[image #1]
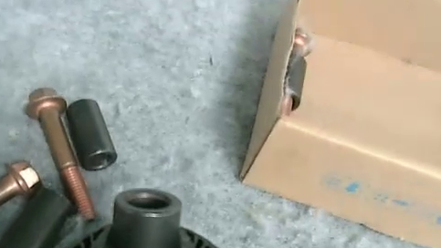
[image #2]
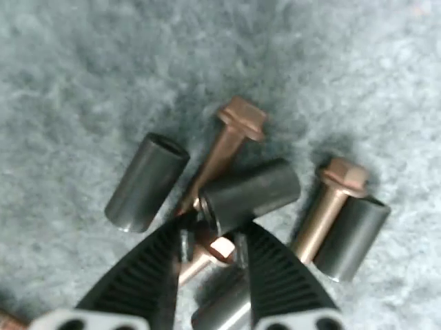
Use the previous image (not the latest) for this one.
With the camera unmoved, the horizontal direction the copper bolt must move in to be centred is right.
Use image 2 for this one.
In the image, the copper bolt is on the right.
